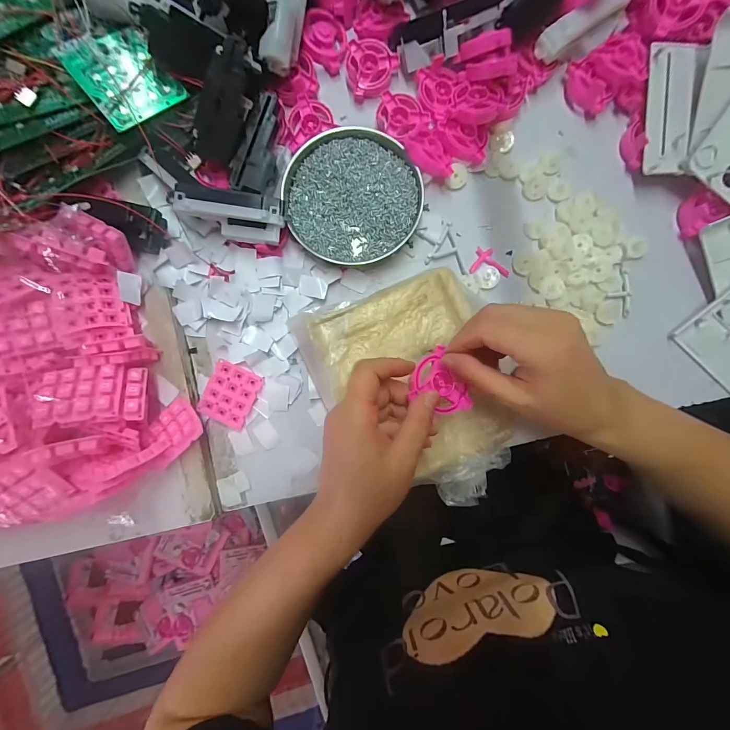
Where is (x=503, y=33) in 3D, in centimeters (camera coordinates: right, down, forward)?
(12.8, -30.7, 31.1)

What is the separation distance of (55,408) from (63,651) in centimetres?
120.6

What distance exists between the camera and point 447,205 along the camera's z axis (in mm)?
353

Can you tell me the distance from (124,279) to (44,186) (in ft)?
0.377

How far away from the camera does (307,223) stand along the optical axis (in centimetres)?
34.5

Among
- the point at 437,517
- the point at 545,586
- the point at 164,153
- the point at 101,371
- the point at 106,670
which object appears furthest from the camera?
the point at 106,670

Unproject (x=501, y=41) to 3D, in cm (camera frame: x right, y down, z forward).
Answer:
(12.7, -30.0, 31.1)

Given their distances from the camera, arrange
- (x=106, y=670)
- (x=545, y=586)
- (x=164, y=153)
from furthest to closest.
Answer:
(x=106, y=670), (x=164, y=153), (x=545, y=586)

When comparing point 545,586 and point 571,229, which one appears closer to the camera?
point 545,586

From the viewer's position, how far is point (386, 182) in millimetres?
336

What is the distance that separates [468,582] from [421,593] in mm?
37

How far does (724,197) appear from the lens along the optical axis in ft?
1.058

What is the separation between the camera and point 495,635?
203 mm

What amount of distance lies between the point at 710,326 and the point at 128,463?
557 millimetres

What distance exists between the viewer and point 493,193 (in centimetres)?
35.4

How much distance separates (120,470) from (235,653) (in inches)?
6.59

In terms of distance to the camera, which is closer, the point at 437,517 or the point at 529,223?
the point at 529,223

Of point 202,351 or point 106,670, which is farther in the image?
point 106,670

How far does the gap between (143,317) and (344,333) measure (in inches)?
8.28

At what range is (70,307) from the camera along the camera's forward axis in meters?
0.293

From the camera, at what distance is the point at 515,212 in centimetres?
35.2

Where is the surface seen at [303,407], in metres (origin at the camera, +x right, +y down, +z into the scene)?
(-0.064, 0.044, 0.350)

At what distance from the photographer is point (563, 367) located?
0.208 meters
